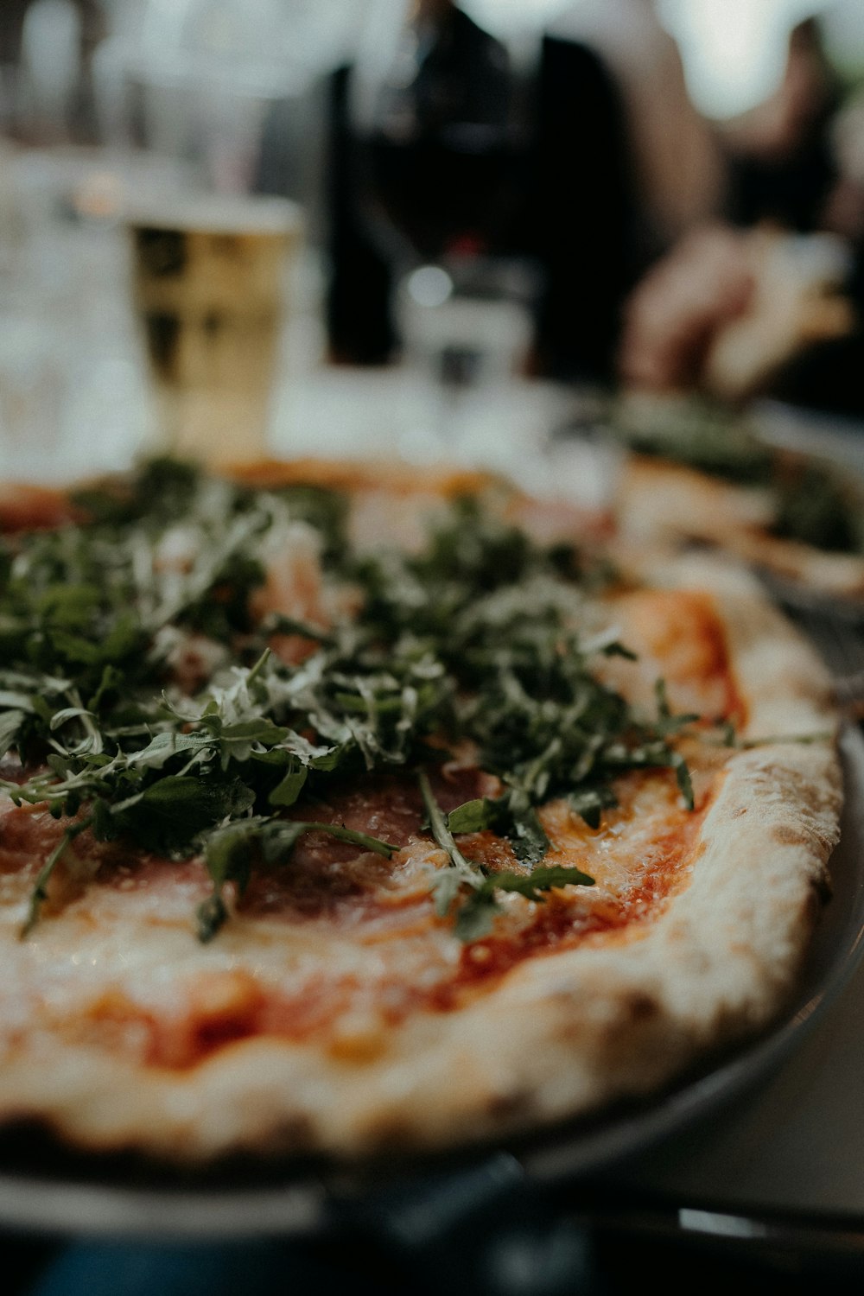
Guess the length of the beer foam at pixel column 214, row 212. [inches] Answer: 3.1 in, roughly.
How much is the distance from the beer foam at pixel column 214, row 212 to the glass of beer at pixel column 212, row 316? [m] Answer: Roughly 0.046 m in a straight line.
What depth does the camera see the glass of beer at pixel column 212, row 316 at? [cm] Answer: Somewhere near 62.3 cm.
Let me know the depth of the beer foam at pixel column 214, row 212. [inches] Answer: Estimated at 24.4 in.
